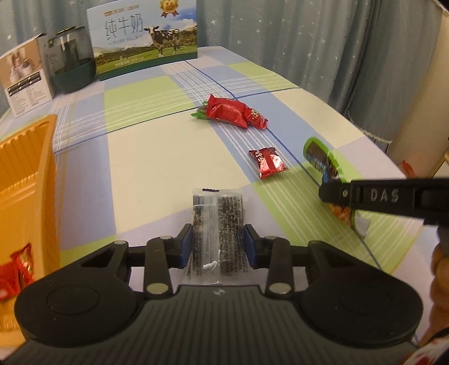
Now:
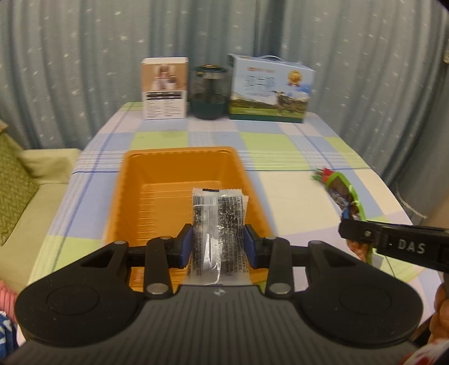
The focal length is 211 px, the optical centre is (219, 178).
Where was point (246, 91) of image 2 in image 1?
[109, 42]
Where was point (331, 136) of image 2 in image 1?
[238, 62]
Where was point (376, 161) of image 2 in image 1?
[317, 90]
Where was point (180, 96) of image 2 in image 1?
[38, 77]
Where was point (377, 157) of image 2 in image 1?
[317, 85]
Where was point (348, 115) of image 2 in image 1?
[269, 43]
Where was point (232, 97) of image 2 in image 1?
[94, 55]
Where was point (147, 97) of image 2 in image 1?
[10, 92]
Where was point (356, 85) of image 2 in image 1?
[271, 7]
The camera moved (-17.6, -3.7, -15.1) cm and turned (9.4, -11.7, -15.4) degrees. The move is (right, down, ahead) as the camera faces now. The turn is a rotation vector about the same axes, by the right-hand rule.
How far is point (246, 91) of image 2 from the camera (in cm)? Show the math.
Same point in image 1: (109, 42)
Lens distortion: too large to triangulate
Estimated depth ~ 61.5 cm
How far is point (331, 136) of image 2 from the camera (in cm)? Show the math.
Same point in image 1: (238, 62)
Lens distortion: too large to triangulate
Estimated depth ~ 65.4 cm
